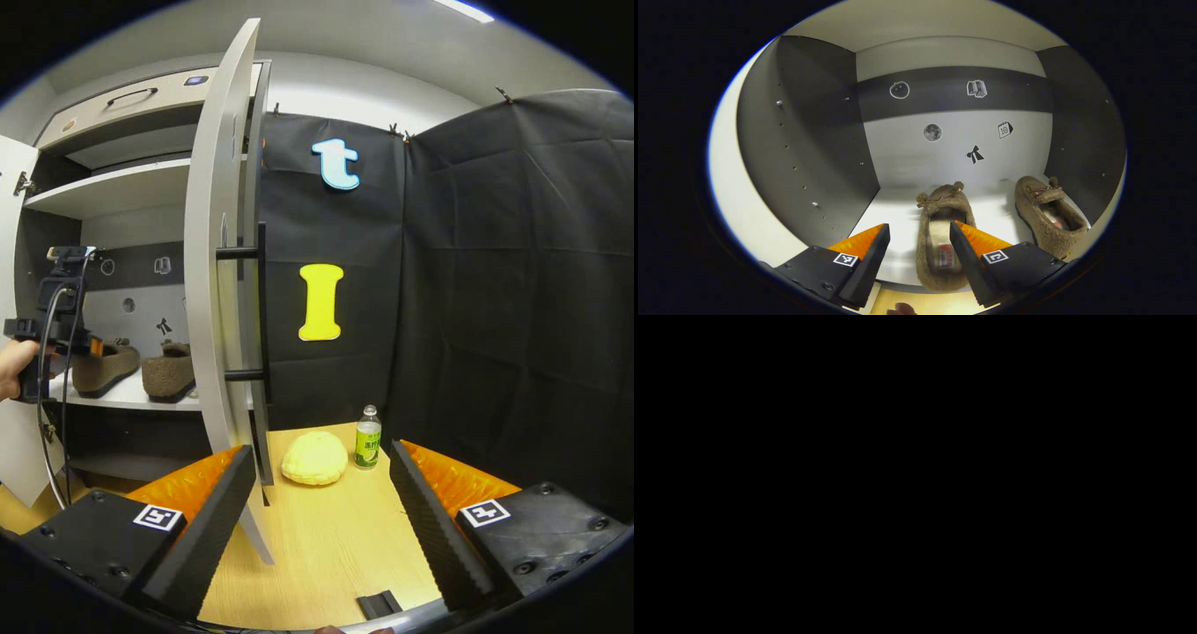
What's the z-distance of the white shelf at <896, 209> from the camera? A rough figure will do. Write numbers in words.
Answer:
twenty-eight centimetres
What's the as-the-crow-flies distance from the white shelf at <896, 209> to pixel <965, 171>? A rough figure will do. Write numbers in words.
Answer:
nineteen centimetres
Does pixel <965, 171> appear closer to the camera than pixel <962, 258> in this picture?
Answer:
no
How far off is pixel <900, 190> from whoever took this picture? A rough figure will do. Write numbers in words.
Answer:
thirty-six centimetres
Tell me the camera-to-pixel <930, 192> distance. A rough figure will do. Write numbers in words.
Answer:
thirty-four centimetres
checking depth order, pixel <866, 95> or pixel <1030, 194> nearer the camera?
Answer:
pixel <1030, 194>
